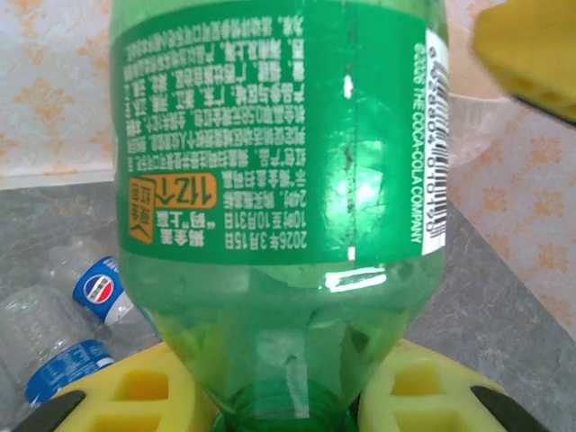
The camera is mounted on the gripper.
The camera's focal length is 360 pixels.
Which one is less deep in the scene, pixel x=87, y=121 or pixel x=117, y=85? pixel x=117, y=85
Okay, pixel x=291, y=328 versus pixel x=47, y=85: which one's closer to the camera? pixel x=291, y=328
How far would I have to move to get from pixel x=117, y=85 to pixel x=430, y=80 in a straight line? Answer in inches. 2
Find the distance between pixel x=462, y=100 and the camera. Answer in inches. 10
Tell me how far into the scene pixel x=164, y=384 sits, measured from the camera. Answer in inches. 3
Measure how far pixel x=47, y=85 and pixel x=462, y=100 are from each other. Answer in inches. 17
